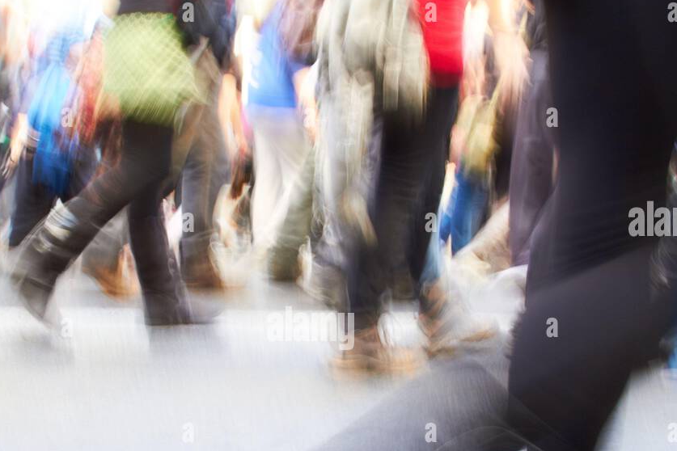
- Where along the depth axis is the brown shoe near (x=374, y=355), counting from the camera (meters)? Round it. Digits only.
= 4.3
- Where along the depth axis is point (x=355, y=386), counting from the camera (meters)? Round it. Digits only.
= 4.2
- Where along the depth axis is the dark trousers near (x=404, y=203), counting from the camera (meters)? Round it. Digits only.
= 4.1
